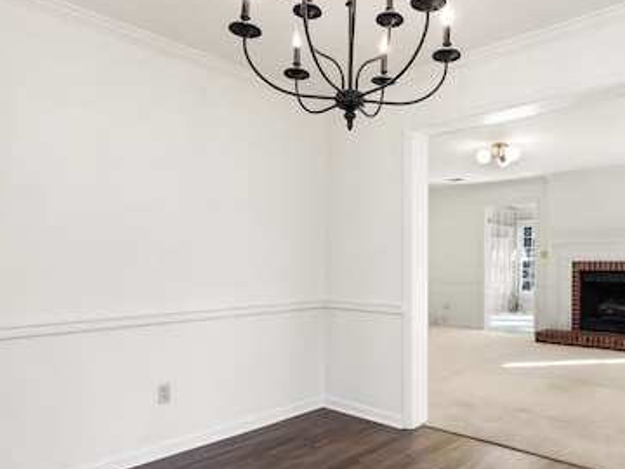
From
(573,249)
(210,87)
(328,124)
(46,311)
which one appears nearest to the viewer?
(46,311)

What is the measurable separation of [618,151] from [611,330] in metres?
2.76

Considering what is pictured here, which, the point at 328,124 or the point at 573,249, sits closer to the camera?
the point at 328,124

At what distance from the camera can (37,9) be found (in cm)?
296

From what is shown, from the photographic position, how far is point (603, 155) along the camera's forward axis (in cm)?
611

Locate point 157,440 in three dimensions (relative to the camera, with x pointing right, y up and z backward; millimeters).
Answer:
(-966, -1316, -3238)

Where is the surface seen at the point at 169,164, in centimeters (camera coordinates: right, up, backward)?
(-91, 45, -341)

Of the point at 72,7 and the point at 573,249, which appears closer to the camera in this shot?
the point at 72,7

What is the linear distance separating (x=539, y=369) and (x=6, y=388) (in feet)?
16.3

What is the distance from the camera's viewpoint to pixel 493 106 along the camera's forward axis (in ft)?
10.5

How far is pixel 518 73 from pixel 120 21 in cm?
245

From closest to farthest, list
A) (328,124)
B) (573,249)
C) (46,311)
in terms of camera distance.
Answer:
1. (46,311)
2. (328,124)
3. (573,249)

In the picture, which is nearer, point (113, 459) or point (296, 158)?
point (113, 459)

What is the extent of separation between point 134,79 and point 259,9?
3.10 ft

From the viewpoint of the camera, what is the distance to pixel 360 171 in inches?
160

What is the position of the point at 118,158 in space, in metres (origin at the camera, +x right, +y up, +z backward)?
(-1.14, 0.45, -3.21)

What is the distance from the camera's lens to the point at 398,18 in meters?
1.63

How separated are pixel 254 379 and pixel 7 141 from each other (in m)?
2.14

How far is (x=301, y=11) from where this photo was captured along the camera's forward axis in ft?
5.58

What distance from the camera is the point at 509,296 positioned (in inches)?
446

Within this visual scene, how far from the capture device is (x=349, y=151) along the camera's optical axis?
4.14 m

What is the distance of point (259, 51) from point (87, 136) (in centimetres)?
120

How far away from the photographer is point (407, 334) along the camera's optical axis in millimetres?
3619
